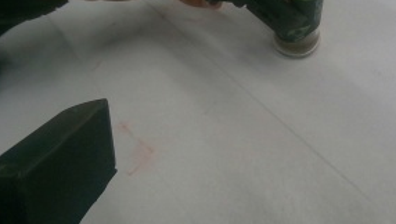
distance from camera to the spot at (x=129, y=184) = 222 mm
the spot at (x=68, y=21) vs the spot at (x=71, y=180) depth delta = 258 mm
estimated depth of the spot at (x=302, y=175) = 198 mm
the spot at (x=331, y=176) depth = 193 mm
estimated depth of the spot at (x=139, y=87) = 265 mm
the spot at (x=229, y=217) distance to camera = 195 mm
